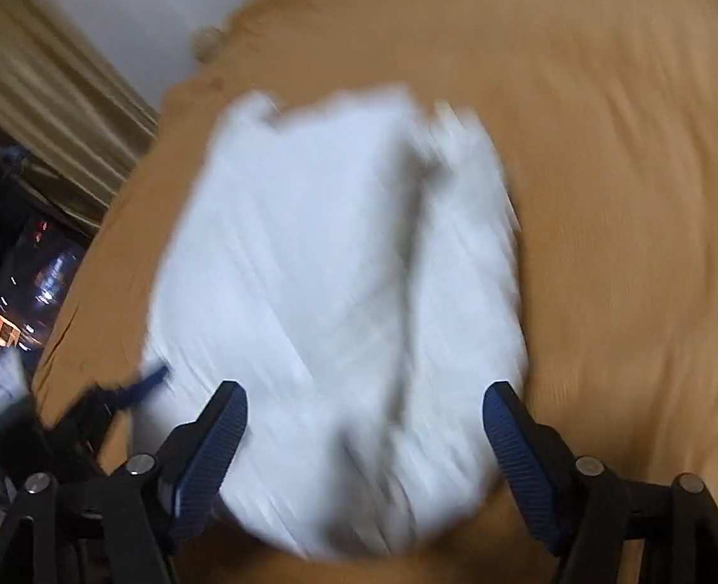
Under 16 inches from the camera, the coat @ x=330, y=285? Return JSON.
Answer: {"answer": true}
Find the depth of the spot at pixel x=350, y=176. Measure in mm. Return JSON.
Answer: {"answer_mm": 229}
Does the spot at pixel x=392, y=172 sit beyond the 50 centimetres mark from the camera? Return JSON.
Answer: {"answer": false}
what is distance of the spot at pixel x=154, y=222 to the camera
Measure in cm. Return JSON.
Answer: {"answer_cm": 63.3}
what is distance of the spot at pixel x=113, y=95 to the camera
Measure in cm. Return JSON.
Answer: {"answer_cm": 156.8}
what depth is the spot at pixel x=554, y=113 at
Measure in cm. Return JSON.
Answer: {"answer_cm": 31.4}
